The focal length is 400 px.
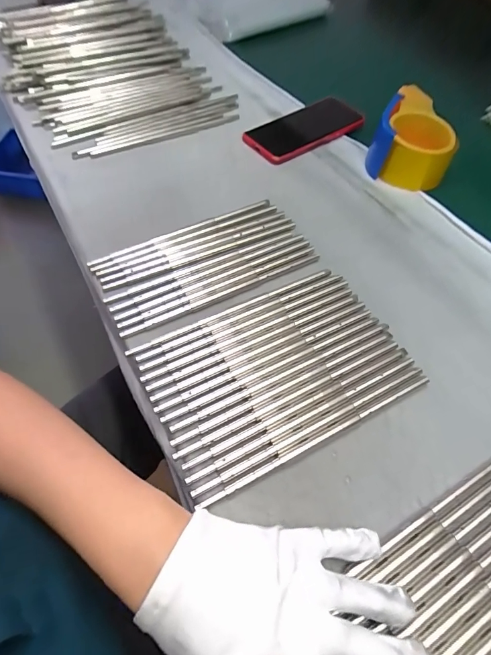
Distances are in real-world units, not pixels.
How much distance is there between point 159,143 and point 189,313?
11.19 inches

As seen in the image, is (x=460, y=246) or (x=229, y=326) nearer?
(x=229, y=326)

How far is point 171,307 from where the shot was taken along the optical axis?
37.8 centimetres

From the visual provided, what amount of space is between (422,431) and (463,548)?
0.270 feet

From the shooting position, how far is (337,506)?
28.7 centimetres

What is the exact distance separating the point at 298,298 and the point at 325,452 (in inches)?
5.80

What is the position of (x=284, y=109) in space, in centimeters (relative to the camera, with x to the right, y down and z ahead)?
(5.4, -30.6, 55.7)

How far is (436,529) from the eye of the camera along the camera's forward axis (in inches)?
10.69

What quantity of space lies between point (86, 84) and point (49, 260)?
88.7 centimetres

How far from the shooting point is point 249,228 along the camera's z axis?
43.5 centimetres

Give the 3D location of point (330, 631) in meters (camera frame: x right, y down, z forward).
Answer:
(0.048, 0.171, 0.223)

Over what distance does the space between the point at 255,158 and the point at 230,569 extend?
0.466m

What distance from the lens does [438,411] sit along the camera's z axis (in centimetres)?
32.5

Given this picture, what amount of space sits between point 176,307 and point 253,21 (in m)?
0.578

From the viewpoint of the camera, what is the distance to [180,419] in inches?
12.41

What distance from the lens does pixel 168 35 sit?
26.13 inches

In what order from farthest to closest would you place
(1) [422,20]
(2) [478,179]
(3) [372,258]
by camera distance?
(1) [422,20]
(2) [478,179]
(3) [372,258]

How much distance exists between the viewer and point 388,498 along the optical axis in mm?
287

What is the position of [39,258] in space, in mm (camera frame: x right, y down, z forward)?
(-693, -232, 1334)

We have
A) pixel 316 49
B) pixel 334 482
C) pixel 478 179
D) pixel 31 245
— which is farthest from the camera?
pixel 31 245

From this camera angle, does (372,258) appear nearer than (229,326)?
No

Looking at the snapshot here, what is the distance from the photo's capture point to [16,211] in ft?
4.754

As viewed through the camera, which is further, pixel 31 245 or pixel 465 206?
pixel 31 245
